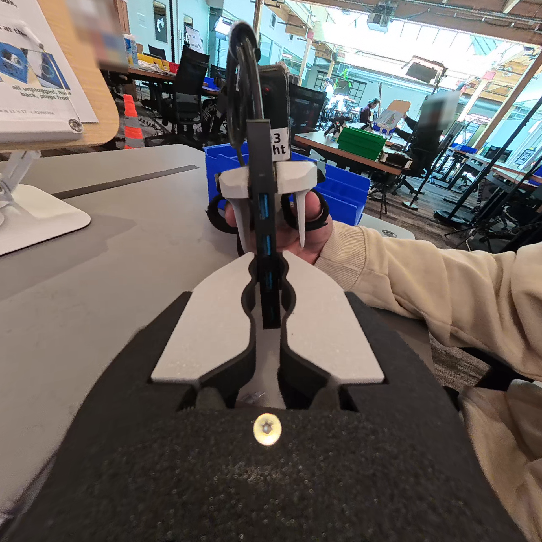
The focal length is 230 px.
Compared with pixel (135,388), is pixel (165,298) closer to the camera? Answer yes or no. -> No
Between pixel (426,312) and pixel (528,206), which is at greater depth? -> Pixel (528,206)
Give me the depth of pixel (156,310). -> 245 mm
